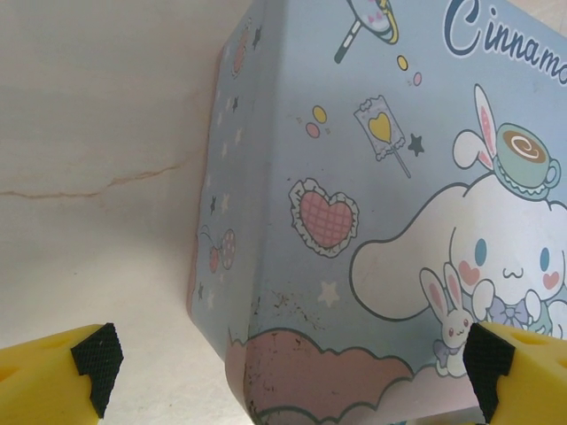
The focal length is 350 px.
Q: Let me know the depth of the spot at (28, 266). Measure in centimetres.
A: 11.6 centimetres
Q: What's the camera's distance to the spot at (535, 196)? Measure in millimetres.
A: 115 millimetres
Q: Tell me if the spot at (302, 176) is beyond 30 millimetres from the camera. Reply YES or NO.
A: YES
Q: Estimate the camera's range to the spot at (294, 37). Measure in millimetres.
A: 81 millimetres
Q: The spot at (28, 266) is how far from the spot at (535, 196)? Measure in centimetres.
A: 17.1 centimetres
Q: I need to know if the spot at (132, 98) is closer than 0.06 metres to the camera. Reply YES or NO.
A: NO
